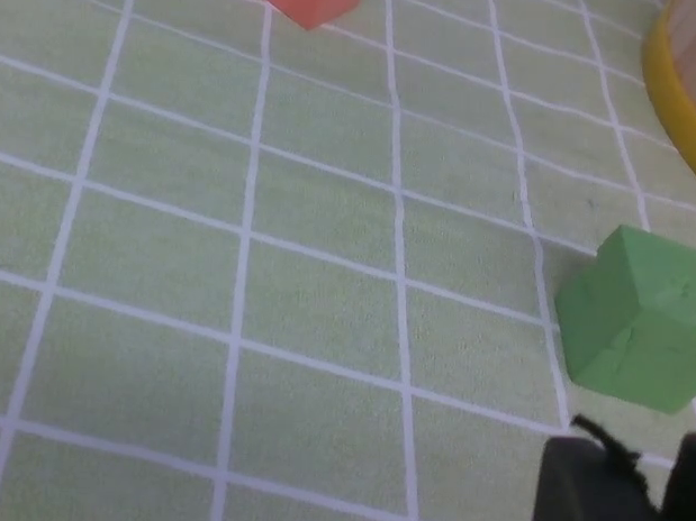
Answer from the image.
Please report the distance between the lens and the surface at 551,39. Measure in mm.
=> Approx. 436 millimeters.
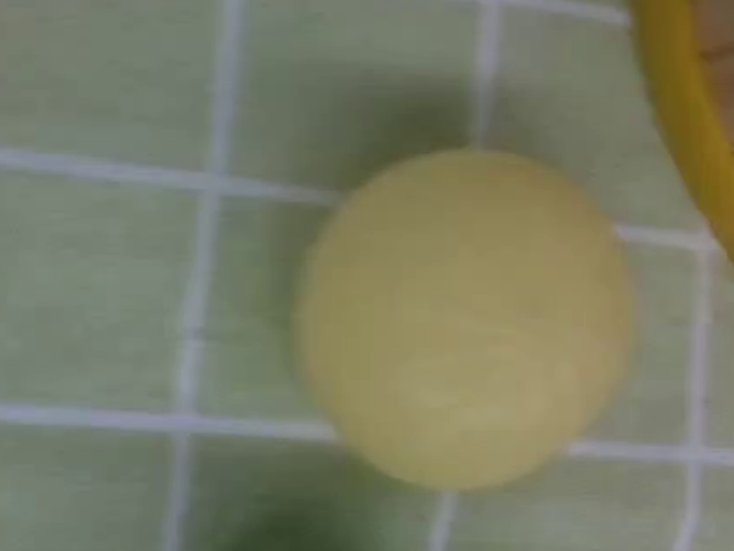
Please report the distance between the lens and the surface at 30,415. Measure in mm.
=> Approx. 249 millimeters.
